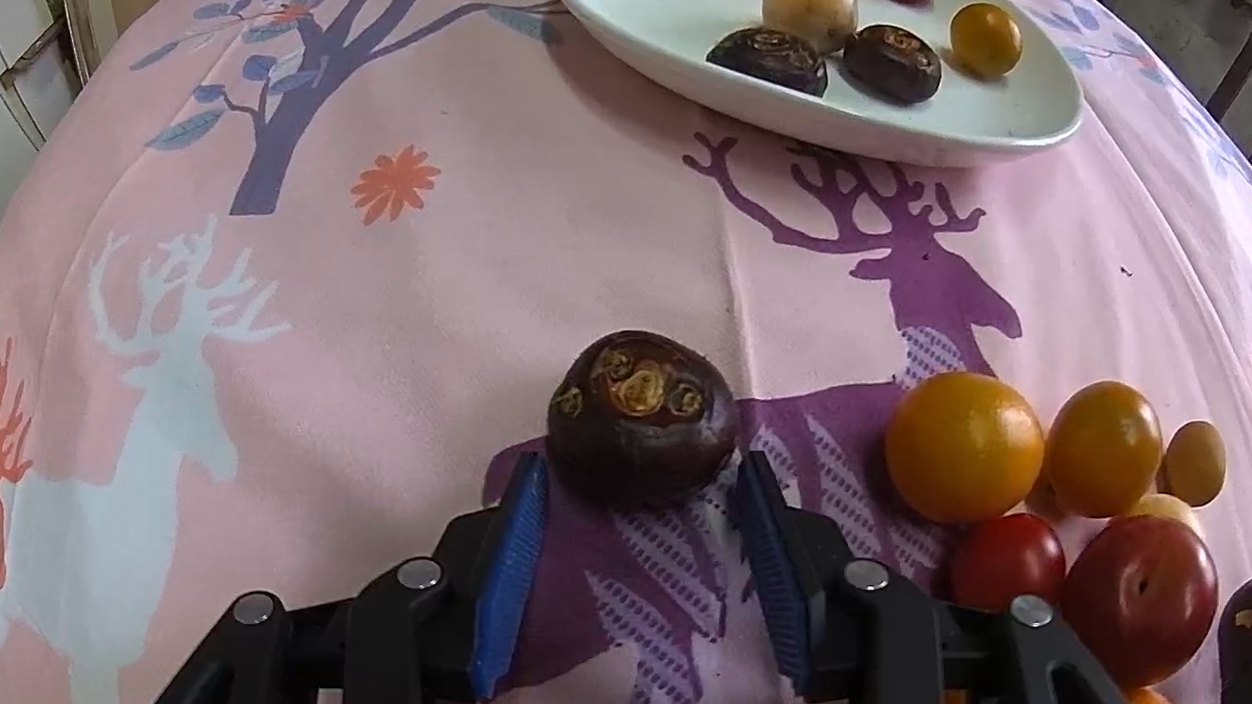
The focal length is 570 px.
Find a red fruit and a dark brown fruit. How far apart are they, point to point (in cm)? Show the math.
Red fruit: pixel (1009, 555), depth ≈ 9.9 cm
Dark brown fruit: pixel (641, 421), depth ≈ 11.2 cm
Offset in the image plane ≈ 8.7 cm
Depth offset = 11.2 − 9.9 = 1.3 cm
Total distance = √(offset in the image plane² + depth offset²) = √(8.7² + 1.3²) = 8.8 cm
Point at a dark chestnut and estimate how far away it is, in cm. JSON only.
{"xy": [887, 59], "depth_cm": 18.9}
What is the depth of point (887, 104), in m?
0.200
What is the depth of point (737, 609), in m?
0.113
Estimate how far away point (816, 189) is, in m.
0.179
